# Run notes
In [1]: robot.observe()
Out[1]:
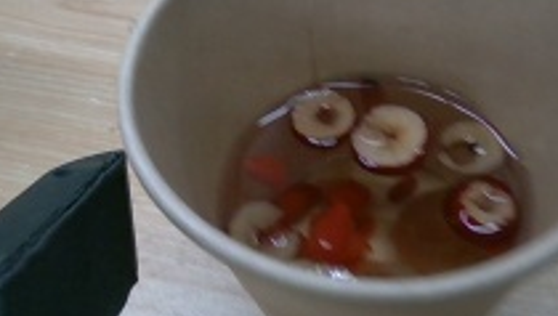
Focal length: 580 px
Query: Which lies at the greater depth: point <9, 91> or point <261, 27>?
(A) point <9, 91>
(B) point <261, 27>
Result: A
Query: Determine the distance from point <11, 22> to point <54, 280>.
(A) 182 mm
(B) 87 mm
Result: A
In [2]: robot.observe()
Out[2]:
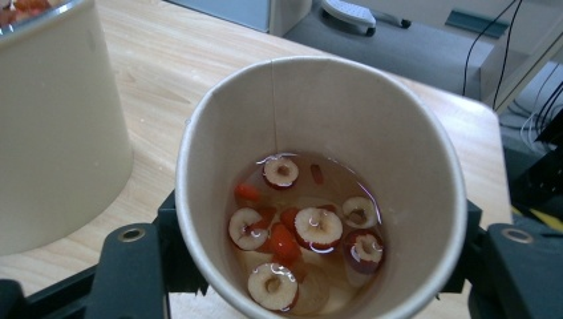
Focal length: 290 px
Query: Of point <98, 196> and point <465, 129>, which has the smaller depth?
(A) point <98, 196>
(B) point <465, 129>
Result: A
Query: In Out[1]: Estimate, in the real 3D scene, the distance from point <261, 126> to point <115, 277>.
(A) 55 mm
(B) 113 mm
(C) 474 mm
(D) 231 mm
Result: A
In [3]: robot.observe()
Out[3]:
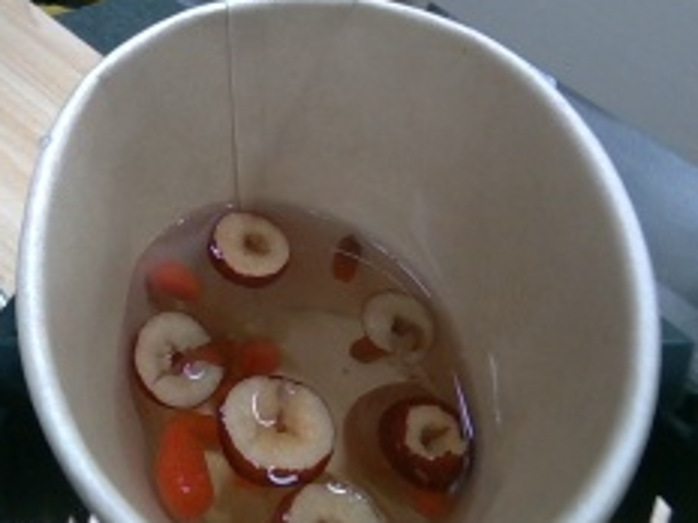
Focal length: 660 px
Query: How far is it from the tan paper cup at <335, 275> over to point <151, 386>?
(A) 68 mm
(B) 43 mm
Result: B
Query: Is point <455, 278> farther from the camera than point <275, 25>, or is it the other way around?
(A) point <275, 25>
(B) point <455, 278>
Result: B
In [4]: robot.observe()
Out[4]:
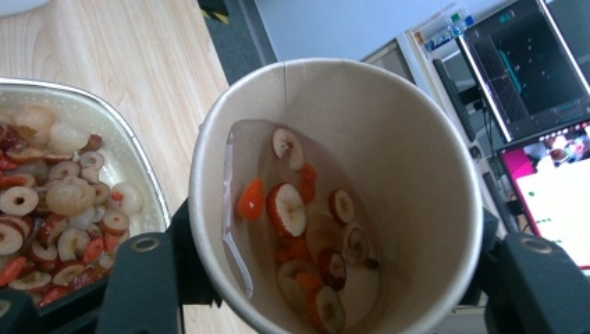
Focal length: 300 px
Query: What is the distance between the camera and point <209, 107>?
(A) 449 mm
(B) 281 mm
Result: A
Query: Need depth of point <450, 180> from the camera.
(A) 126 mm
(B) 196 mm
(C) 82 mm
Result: C
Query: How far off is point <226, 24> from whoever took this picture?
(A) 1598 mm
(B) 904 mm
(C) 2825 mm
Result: A
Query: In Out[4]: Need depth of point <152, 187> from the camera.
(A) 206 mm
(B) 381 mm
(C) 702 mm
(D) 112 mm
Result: A
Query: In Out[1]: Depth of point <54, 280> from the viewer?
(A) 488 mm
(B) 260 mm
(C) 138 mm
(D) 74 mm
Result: D
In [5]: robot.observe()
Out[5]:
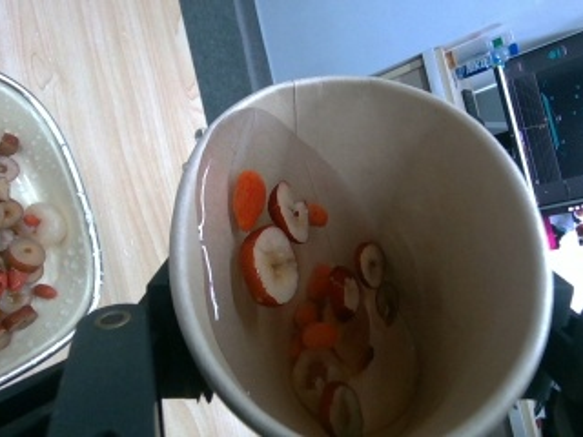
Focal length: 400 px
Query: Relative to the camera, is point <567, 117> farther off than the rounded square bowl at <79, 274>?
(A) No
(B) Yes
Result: B
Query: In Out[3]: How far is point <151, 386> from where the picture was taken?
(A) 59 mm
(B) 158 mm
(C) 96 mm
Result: C
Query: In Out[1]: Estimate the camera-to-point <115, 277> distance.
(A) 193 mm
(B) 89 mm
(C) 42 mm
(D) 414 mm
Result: B
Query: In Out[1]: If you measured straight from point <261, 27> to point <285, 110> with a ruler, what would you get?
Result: 21 mm.
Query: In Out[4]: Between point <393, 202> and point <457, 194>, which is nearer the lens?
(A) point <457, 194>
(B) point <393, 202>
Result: A
